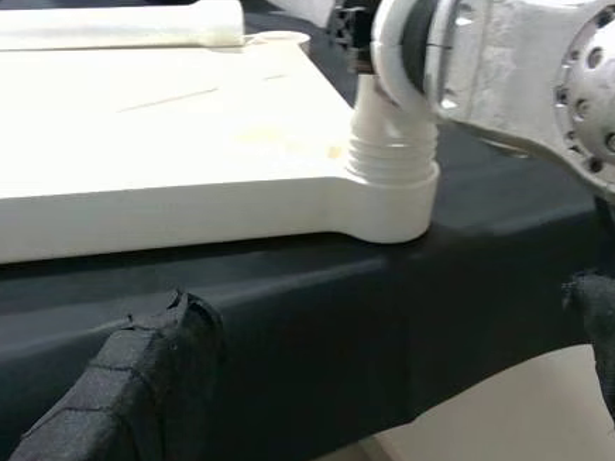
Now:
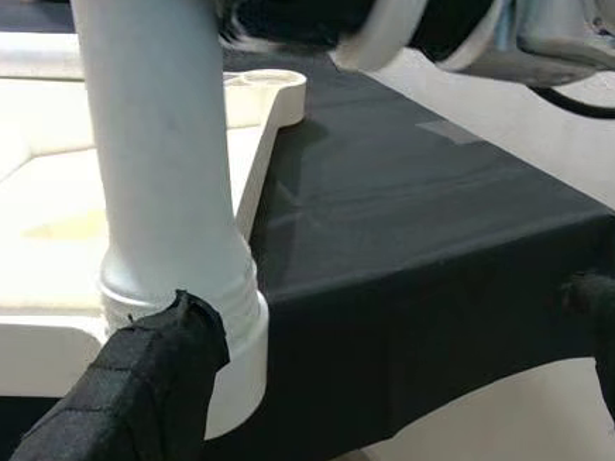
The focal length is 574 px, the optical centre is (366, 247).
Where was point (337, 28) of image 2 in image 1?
moved
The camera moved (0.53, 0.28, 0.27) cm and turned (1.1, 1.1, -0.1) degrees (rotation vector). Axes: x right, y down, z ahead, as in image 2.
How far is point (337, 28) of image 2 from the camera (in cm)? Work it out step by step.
In image 1: it moved, so can't triangulate
Estimated depth ≈ 14.4 cm
